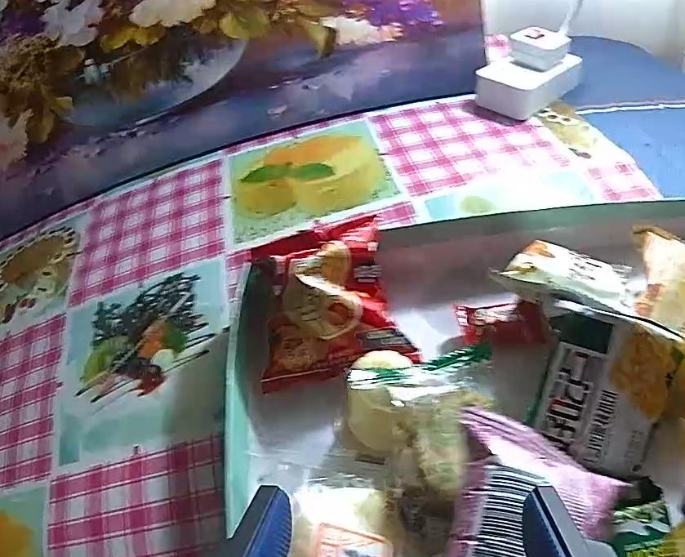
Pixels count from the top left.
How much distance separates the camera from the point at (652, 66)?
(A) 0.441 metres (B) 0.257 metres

A

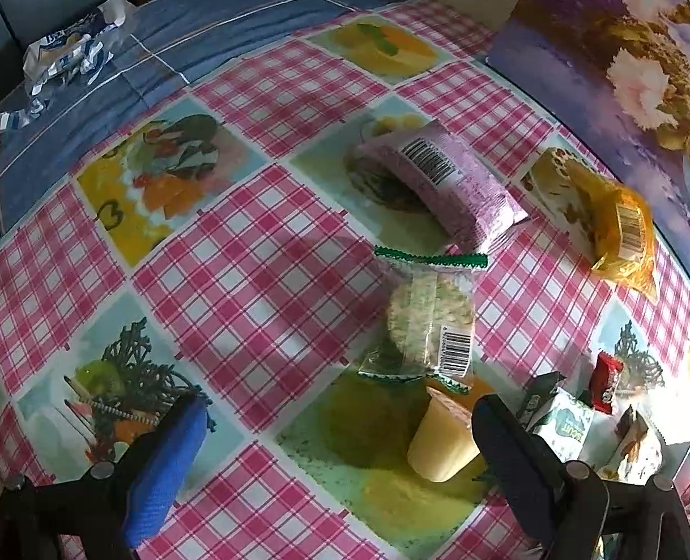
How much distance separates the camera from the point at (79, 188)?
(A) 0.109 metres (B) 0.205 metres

B

